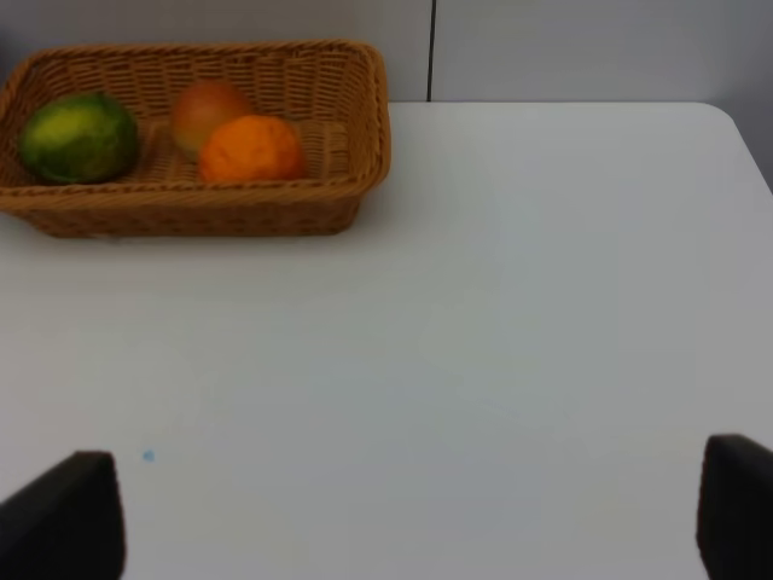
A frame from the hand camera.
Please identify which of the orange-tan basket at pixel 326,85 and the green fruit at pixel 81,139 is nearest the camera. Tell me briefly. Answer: The green fruit is nearer the lens.
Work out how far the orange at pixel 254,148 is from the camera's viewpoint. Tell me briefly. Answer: It's 49.6 cm away.
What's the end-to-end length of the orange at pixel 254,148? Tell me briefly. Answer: Maybe 6.9 cm.
